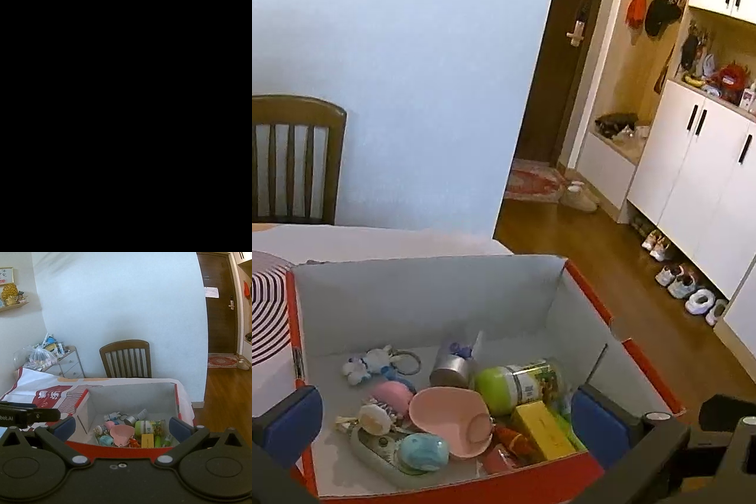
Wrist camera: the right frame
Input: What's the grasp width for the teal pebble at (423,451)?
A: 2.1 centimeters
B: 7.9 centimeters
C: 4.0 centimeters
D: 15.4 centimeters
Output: C: 4.0 centimeters
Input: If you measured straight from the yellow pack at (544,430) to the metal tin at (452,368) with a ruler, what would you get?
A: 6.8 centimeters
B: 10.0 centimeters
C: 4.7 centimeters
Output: B: 10.0 centimeters
